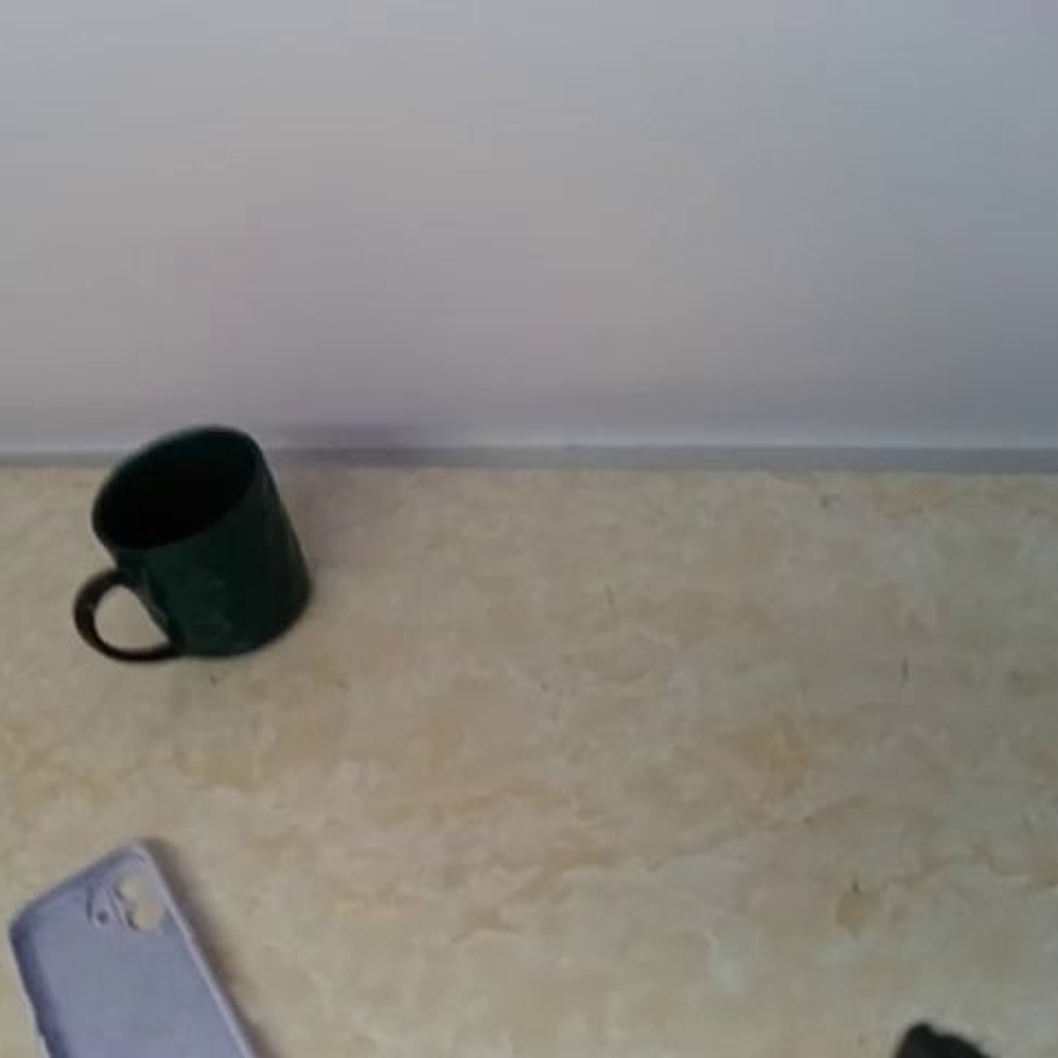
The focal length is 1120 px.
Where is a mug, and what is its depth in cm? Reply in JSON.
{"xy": [232, 534], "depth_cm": 50.8}
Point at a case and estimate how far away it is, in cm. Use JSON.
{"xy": [117, 981], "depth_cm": 44.2}
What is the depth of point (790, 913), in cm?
38.6
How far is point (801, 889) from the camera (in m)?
0.392
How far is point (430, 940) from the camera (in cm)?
42.1
